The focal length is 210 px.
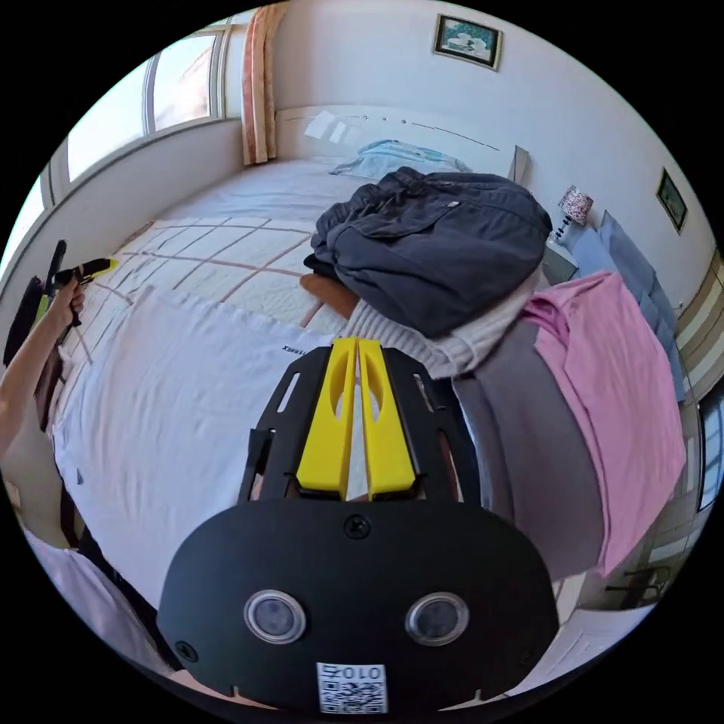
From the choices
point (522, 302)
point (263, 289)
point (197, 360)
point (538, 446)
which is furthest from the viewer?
point (263, 289)

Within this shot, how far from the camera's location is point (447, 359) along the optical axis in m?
0.194

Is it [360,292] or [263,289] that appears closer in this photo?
[360,292]

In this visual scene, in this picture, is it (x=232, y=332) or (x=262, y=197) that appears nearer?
(x=232, y=332)

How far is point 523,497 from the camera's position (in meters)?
0.114

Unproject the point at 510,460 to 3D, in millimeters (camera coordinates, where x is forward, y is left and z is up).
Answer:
(132, -115, -69)

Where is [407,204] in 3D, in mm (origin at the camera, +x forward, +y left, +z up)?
(245, -66, 240)

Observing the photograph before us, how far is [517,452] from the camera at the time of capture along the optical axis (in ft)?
0.426

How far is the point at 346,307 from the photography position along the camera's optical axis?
285 millimetres

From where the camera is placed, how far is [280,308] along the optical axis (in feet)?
1.082

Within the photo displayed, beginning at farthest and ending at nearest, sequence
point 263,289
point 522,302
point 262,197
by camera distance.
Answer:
point 262,197, point 263,289, point 522,302

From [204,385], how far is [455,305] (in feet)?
1.072

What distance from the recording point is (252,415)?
240 millimetres

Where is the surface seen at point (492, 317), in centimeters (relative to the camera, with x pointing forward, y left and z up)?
(17.2, -12.2, 5.0)

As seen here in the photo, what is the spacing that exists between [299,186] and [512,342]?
1.035 meters

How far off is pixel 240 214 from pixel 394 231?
2.177ft

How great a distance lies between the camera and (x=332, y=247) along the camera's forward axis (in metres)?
0.246

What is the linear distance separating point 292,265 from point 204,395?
0.301 metres

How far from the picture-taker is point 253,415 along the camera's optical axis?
9.46 inches

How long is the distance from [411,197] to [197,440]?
0.447m

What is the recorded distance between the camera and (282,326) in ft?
1.023

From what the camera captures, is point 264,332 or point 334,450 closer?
point 334,450

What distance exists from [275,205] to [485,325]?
0.783m
